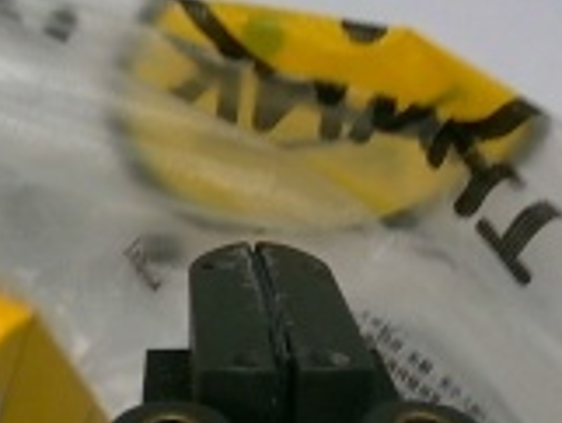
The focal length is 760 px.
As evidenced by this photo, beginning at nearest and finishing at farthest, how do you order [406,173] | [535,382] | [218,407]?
[218,407], [535,382], [406,173]

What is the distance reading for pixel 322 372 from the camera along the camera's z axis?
0.255ft

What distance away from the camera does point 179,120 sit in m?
0.228

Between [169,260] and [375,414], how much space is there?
0.502ft

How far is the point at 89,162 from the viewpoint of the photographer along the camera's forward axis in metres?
0.236

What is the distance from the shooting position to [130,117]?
234 mm

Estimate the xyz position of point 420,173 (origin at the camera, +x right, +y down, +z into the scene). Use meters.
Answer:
(0.038, -0.010, 0.217)

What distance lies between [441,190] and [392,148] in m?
0.018

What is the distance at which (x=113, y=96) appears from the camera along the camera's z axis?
0.774ft

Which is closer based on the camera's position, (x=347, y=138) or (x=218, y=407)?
(x=218, y=407)

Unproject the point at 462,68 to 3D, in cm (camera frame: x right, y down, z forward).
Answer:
(4.5, -3.6, 20.2)

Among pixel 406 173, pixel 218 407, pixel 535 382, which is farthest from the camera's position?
pixel 406 173

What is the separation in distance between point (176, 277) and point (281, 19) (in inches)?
3.01

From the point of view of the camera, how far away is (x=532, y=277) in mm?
210

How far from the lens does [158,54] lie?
0.223m

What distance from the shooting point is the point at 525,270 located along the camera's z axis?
0.211 metres

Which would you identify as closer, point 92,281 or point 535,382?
point 535,382

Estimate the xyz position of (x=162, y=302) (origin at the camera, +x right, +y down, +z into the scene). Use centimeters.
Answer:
(-3.4, 2.6, 21.4)

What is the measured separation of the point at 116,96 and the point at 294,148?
0.059 metres

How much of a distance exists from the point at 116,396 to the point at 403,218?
0.094 meters

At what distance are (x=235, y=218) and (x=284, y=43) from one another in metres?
0.052

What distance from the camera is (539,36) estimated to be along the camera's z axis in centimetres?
27.6
